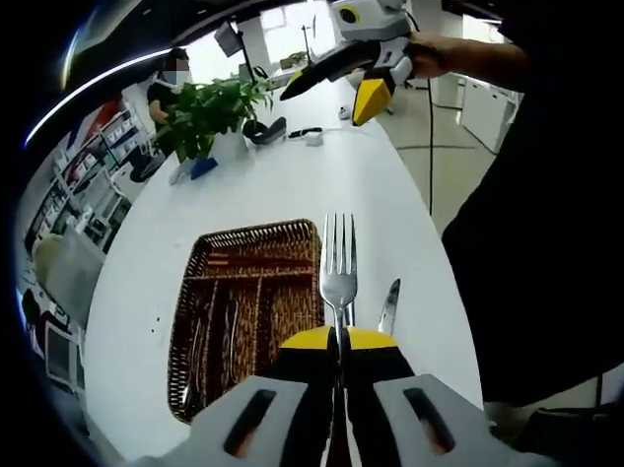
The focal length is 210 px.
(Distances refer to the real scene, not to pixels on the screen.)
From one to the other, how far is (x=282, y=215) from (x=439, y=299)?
0.344m

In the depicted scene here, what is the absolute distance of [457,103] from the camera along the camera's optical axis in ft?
7.231

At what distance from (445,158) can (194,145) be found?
191.6 cm

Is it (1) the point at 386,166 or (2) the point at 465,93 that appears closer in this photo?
(1) the point at 386,166

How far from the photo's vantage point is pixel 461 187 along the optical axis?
4.217ft

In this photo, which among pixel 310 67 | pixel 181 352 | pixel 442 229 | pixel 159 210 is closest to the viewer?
pixel 310 67

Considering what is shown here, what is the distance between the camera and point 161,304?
0.363 meters

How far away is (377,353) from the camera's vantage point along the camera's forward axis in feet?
0.240

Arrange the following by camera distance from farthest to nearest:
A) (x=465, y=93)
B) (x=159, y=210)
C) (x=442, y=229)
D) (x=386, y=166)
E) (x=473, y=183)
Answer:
(x=465, y=93) > (x=473, y=183) > (x=442, y=229) > (x=159, y=210) > (x=386, y=166)

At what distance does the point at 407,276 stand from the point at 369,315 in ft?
0.293

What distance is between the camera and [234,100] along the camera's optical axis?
47.2cm

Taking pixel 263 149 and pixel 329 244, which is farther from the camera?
pixel 263 149

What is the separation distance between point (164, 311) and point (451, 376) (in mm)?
550

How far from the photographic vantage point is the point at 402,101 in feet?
8.480

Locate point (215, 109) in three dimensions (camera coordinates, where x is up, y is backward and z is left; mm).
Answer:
(354, -472, 286)

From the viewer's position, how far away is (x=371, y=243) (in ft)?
1.155

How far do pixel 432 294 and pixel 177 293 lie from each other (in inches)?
19.48

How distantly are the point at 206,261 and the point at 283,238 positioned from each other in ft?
0.579

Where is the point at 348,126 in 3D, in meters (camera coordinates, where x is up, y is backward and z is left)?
(0.384, -0.664, -0.124)

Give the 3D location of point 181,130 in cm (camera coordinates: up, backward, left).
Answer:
(31.5, -48.6, 40.7)

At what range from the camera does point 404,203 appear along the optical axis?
0.392m

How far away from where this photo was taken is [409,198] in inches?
15.70

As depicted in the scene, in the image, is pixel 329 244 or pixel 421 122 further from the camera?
pixel 421 122
